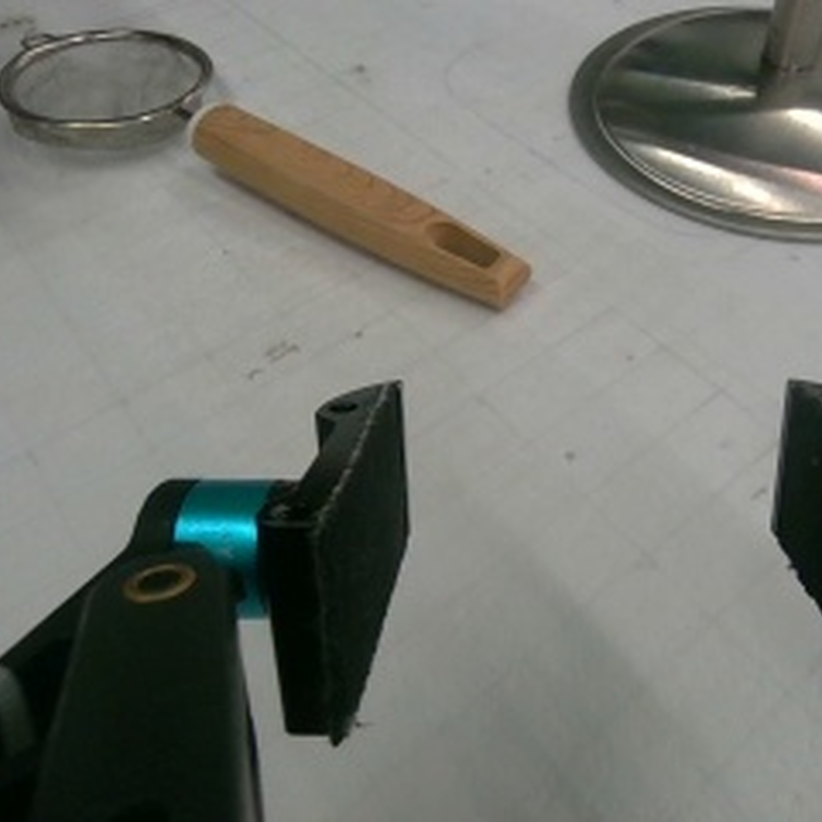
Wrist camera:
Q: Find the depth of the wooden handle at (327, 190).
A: 21.7 cm
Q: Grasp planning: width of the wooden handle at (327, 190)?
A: 2.0 cm
